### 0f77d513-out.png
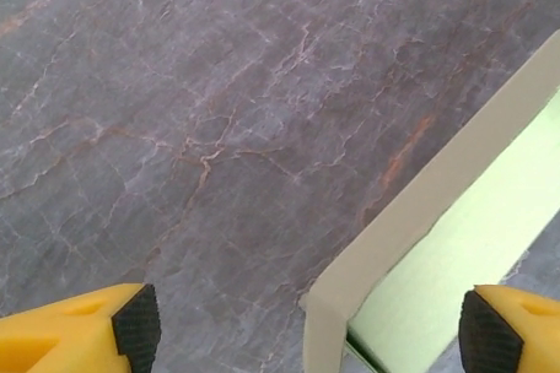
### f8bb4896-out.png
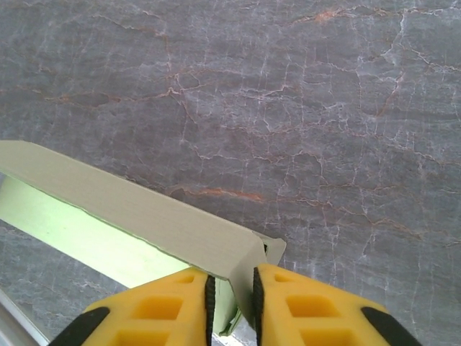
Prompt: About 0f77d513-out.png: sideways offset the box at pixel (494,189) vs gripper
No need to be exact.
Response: That's 6 centimetres right.

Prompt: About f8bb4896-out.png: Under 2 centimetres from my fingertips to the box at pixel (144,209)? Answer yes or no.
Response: No.

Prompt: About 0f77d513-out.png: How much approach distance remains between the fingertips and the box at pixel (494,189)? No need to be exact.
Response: Something like 8 centimetres.

